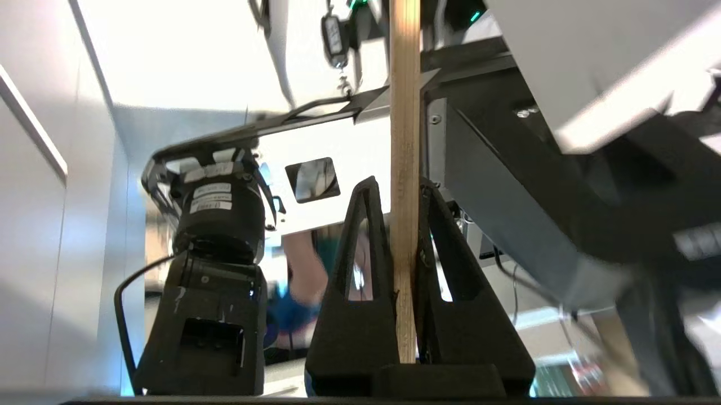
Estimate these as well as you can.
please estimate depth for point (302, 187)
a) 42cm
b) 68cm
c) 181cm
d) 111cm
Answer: a) 42cm
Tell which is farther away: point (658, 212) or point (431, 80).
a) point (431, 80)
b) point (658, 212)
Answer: a) point (431, 80)
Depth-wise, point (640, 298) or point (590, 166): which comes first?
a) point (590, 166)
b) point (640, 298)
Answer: b) point (640, 298)
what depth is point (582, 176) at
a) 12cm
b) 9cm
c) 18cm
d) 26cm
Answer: d) 26cm
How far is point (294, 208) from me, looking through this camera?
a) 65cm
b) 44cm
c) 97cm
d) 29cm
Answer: b) 44cm
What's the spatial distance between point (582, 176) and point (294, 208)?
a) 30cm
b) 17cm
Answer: a) 30cm
